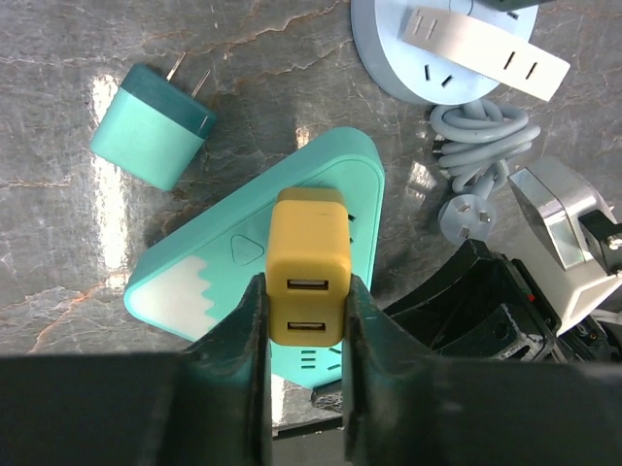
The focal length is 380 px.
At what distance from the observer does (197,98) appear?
0.20m

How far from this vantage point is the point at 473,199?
253 mm

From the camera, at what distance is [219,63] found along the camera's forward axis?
0.19m

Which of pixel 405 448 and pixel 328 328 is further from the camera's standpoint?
pixel 328 328

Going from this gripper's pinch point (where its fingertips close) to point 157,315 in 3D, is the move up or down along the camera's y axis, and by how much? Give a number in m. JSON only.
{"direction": "down", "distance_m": 0.019}

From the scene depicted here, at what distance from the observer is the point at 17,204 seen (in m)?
0.18

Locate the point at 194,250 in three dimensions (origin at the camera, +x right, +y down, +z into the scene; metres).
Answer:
(-0.050, 0.007, 0.158)

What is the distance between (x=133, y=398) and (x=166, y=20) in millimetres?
194

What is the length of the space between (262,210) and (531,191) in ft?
0.40

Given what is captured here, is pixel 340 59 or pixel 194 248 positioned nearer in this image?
pixel 194 248

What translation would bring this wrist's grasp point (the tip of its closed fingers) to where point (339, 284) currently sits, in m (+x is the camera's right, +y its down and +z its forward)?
(0.009, -0.003, -0.032)

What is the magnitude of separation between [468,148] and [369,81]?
69mm

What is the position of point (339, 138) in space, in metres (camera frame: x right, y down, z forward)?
(0.009, -0.037, 0.146)

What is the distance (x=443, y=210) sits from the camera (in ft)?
0.86

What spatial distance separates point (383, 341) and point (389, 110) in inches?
7.17

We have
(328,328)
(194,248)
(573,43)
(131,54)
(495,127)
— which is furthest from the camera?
(573,43)

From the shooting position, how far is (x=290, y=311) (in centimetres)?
12.1

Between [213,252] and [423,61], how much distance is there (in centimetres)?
14.4

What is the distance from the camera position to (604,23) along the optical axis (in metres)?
0.26

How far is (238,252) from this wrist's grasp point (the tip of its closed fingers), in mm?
34

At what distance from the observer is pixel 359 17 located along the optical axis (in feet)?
0.64

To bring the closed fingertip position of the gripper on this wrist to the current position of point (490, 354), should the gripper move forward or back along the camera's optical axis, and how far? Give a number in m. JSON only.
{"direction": "forward", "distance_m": 0.024}

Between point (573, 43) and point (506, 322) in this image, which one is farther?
point (573, 43)

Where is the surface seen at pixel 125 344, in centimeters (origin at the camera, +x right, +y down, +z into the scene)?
(-11.6, 6.7, 23.0)

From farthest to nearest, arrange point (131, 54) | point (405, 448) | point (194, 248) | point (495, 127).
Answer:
point (495, 127) → point (131, 54) → point (194, 248) → point (405, 448)

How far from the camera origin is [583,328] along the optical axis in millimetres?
204

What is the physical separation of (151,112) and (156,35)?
0.04 m
